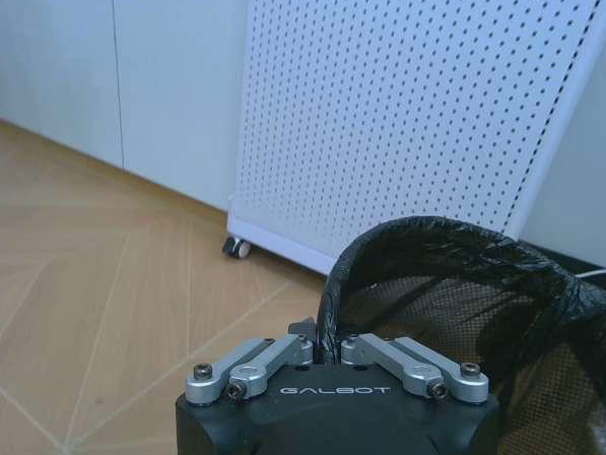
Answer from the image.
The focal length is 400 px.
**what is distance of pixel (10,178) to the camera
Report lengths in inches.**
42.6 inches

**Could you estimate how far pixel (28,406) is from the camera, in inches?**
19.7 inches

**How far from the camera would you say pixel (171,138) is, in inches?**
36.4 inches

